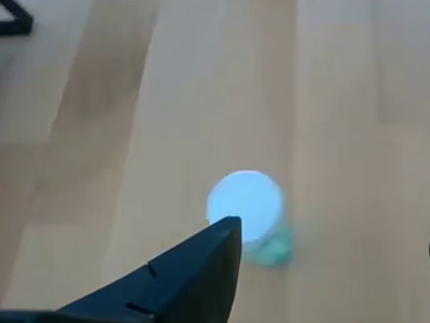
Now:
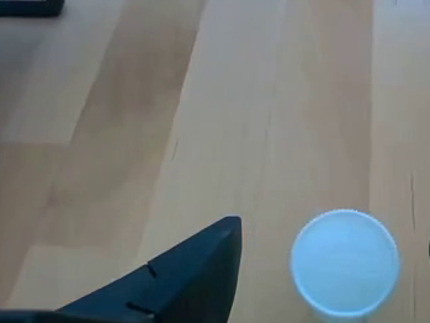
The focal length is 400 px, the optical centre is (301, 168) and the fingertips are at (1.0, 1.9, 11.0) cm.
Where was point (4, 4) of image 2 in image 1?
out of view
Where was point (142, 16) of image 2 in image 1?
[103, 29]
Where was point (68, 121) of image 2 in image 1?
[46, 124]
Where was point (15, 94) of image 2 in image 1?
[0, 103]
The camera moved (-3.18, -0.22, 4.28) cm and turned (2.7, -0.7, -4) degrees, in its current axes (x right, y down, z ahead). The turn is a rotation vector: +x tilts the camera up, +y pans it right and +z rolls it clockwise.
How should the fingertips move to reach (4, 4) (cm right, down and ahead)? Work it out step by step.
In image 1: out of view, so can't triangulate
Estimated depth: about 22.6 cm
Right of the camera: about -17.1 cm
Down from the camera: about -9.4 cm
Offset = (right, down, depth) - fingertips = (-17.1, -9.4, 22.6) - (1.0, 1.9, 11.0) = (-18.1, -11.3, 11.6) cm
Between the fingers? no
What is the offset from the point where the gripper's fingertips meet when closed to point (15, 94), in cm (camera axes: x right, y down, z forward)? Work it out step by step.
In image 1: (0, 103)
Lens distortion: small
Without the rotation = (0, 103) rotated by (-2.7, 0.7, 4) degrees = (14, 102)
Parallax in y = 102 - 94 = 8 px, too small to triangulate
Estimated depth: about 20.4 cm
Right of the camera: about -14.8 cm
Down from the camera: about -3.9 cm
Offset = (right, down, depth) - fingertips = (-14.8, -3.9, 20.4) - (1.0, 1.9, 11.0) = (-15.8, -5.8, 9.4) cm
Between the fingers? no
